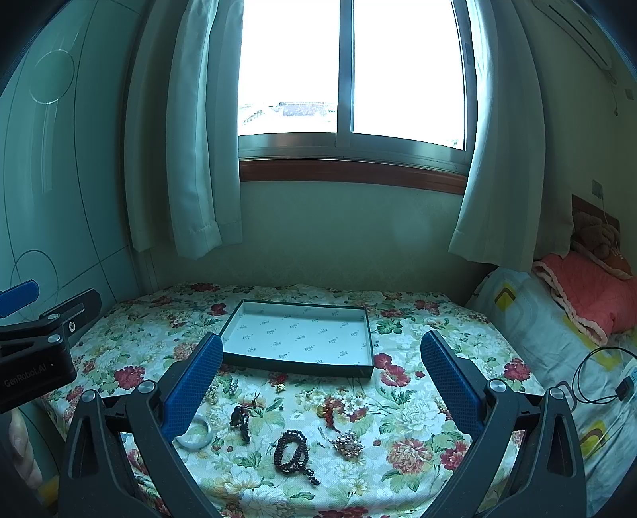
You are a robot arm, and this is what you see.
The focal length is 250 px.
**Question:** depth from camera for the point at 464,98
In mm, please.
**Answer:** Approx. 669 millimeters.

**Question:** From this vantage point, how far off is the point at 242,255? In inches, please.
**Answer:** Approx. 32.6 inches.

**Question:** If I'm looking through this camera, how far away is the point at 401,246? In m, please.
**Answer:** Approx. 0.813 meters.

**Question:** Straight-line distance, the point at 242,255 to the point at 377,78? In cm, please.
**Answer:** Approx. 82.6 centimeters.

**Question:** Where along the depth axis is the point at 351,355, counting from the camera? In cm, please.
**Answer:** Approx. 49.6 centimeters.

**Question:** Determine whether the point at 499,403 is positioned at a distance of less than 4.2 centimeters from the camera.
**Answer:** No.

